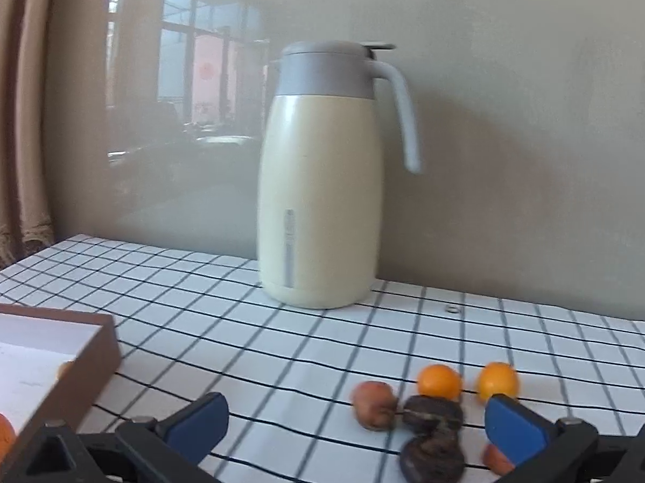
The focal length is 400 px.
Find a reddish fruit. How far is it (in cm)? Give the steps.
Position in the image: (373, 403)
Edge pixels: (371, 430), (377, 381)
Size in pixels = √((377 − 371)² + (430 − 381)²) = 49 px
Actual size ≈ 3.4 cm
Depth = focal length × actual size / size in pixels = 400 × 3.4 / 49 = 27.8 cm
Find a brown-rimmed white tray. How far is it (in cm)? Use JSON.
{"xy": [99, 350], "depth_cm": 26.4}
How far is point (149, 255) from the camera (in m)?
0.526
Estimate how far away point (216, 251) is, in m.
0.572
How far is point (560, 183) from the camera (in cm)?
42.8
